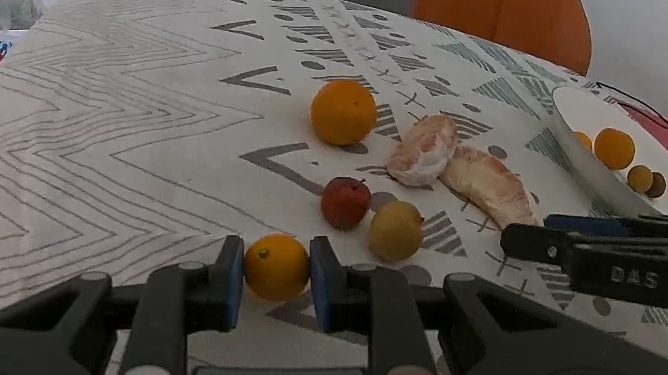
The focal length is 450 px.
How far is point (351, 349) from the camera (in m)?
0.159
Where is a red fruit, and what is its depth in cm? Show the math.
Position in the image: (346, 202)
Edges: (345, 176), (345, 231)
Span in pixels = 231 - 176 = 55 px
Actual span ~ 2.6 cm
Distance from the camera = focal length * actual span / span in pixels = 450 * 2.6 / 55 = 21.3 cm
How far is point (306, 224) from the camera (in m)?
0.206
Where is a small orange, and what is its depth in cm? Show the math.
Position in the image: (276, 267)
Edges: (276, 232), (276, 302)
Span in pixels = 302 - 232 = 70 px
Actual span ~ 2.2 cm
Distance from the camera = focal length * actual span / span in pixels = 450 * 2.2 / 70 = 14.1 cm
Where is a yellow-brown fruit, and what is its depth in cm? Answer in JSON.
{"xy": [395, 229], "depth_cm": 19.2}
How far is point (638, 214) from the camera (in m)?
0.253
